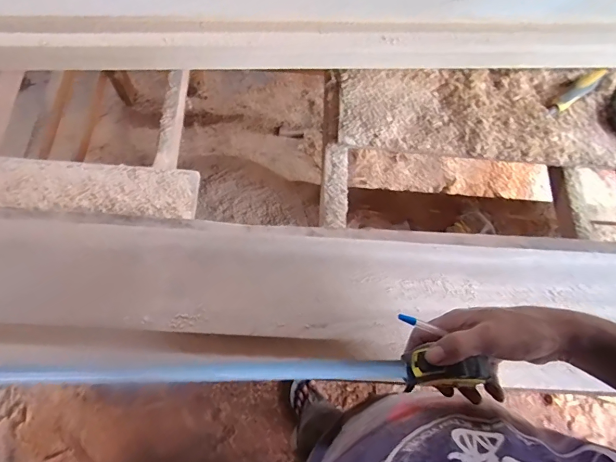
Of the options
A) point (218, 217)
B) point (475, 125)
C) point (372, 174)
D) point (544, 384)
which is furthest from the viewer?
point (372, 174)

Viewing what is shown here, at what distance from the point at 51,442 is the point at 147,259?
3.640ft

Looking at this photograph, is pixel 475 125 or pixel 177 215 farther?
pixel 475 125

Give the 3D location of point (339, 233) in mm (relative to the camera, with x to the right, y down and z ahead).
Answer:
(47, 4, 633)

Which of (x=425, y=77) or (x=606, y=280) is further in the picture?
(x=425, y=77)

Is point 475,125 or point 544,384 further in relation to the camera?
point 475,125

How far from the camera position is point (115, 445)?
1.23 meters

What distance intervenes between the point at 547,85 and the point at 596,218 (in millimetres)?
526

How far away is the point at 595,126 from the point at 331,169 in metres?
0.49

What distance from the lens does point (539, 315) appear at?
37.6 cm

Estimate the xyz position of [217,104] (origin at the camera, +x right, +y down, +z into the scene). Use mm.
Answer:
(-374, -519, 1637)

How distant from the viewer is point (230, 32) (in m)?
0.64

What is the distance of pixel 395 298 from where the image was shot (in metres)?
0.52

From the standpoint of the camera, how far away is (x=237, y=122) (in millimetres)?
1558

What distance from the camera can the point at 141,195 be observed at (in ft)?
2.10

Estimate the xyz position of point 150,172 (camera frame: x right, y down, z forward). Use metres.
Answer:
(-0.262, -0.098, 0.656)

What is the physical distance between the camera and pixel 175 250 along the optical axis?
1.714 ft

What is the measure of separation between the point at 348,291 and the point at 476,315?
160mm

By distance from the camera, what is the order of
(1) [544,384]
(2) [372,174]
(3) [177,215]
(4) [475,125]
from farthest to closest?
1. (2) [372,174]
2. (4) [475,125]
3. (3) [177,215]
4. (1) [544,384]

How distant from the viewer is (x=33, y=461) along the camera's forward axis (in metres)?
1.19

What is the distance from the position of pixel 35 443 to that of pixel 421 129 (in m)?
1.43

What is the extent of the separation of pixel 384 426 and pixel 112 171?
0.55 meters

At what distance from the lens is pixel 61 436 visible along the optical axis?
1.22m
